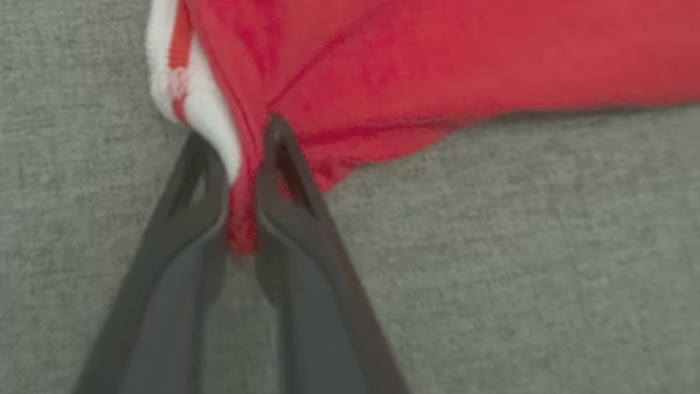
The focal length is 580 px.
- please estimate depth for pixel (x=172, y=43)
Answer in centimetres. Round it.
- 10 cm
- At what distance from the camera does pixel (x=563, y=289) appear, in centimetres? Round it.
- 11 cm
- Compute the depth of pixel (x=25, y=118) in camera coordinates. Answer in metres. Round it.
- 0.09 m
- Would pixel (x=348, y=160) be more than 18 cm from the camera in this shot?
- no
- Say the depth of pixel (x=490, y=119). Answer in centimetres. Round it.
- 11 cm
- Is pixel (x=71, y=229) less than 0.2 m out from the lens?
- yes
